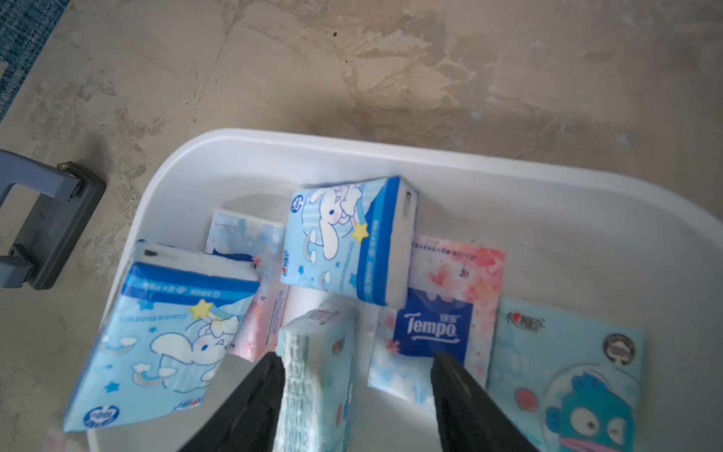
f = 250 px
<question>Which is the more distant of the surface at 152,19 and the surface at 307,20?</question>
<answer>surface at 152,19</answer>
<question>Which is the more distant of the surface at 420,394 and the surface at 630,74?</question>
<answer>surface at 630,74</answer>
<question>Which is the more distant of the surface at 325,329 and the surface at 543,61?</question>
<answer>surface at 543,61</answer>
